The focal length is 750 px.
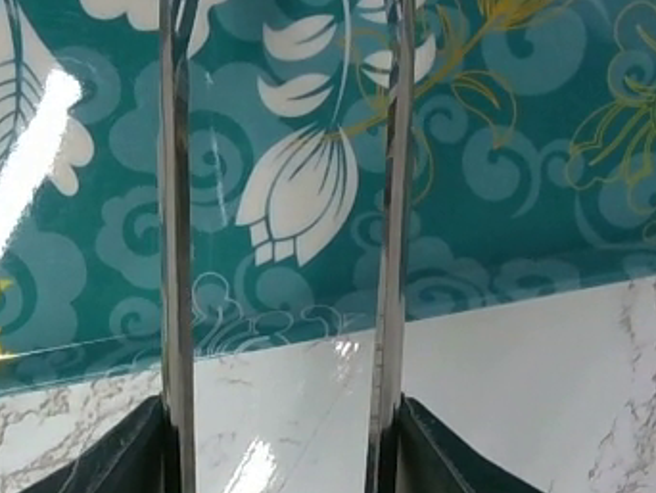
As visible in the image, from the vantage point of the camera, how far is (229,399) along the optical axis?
0.761ft

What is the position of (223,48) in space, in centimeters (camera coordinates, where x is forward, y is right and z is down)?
(21.1, -2.9, -5.4)

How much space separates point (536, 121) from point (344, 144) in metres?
0.06

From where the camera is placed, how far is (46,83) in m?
0.21

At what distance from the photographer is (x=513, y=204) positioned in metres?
0.22

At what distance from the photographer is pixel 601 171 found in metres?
0.22

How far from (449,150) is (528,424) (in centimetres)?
9.2

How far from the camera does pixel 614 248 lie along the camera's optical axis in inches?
8.91

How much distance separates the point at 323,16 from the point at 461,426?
0.13 metres

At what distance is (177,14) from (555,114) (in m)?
0.11

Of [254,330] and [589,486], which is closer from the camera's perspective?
[254,330]

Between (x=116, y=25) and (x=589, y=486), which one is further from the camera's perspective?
(x=589, y=486)

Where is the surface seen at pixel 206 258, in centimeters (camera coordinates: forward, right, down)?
(22.0, -3.6, 0.4)

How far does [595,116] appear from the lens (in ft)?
0.73

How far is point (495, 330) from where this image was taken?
234mm

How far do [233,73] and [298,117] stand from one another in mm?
22

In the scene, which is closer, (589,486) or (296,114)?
(296,114)

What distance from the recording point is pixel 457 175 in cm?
22.1

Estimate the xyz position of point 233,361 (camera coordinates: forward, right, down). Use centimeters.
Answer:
(23.0, -3.0, 3.6)

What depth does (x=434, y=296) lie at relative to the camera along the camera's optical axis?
0.722ft
